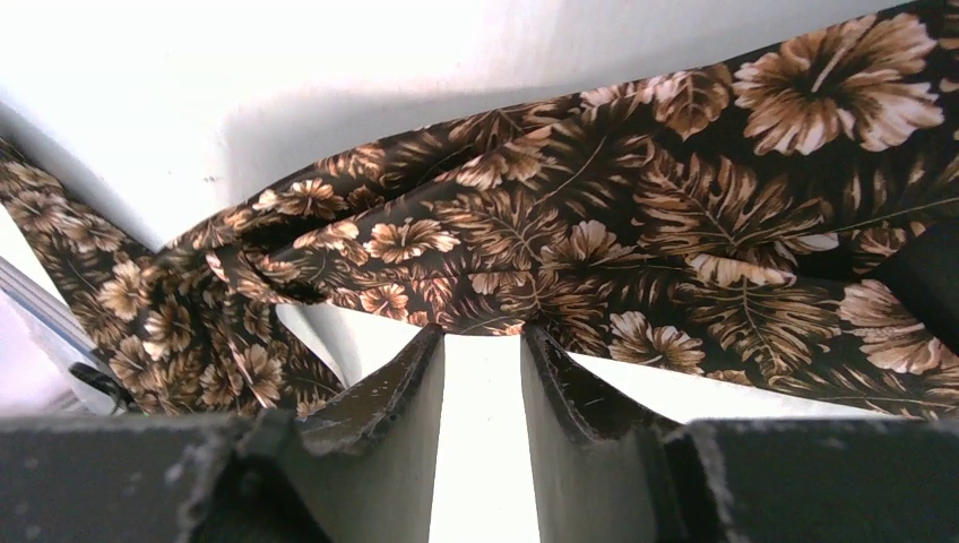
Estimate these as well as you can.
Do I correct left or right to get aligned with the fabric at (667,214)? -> Right, as far as I can tell.
